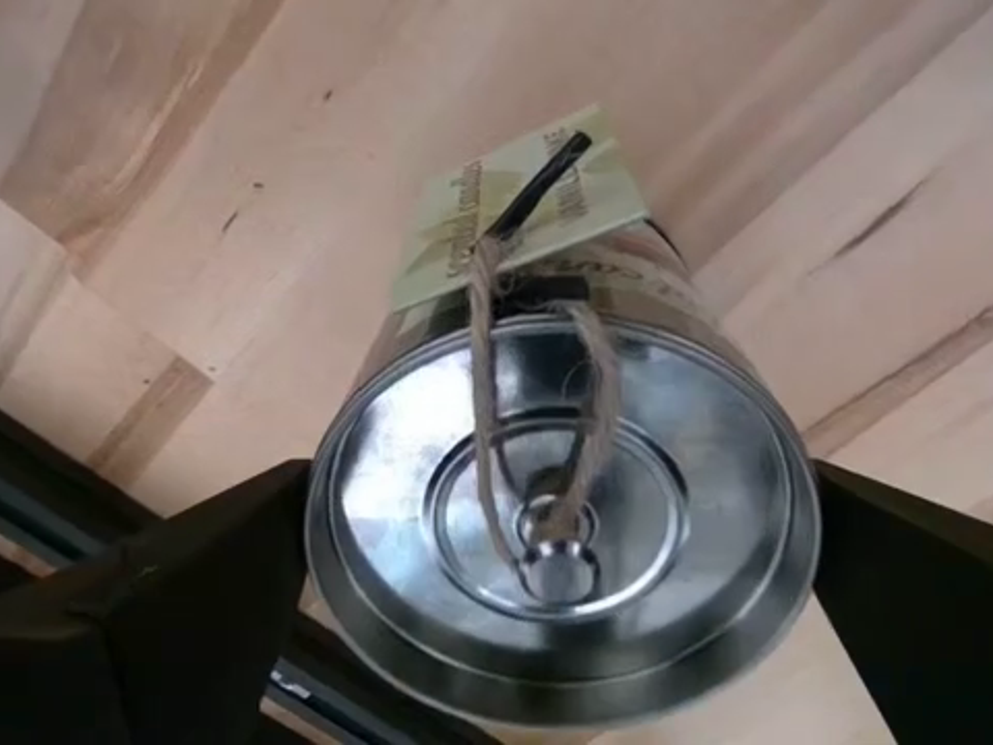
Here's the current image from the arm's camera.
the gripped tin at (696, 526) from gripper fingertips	22 millimeters
